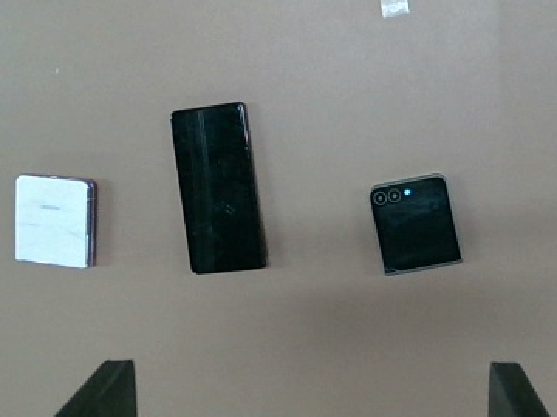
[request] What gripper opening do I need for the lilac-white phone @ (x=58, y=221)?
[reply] about 7.9 centimeters
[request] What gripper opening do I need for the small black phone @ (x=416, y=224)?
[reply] about 7.0 centimeters
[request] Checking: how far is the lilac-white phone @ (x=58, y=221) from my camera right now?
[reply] about 57.0 centimeters
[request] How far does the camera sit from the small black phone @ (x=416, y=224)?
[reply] about 54.8 centimeters
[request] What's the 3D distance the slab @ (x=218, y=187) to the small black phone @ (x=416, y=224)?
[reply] about 18.7 centimeters
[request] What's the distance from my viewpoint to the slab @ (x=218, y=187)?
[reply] about 56.0 centimeters
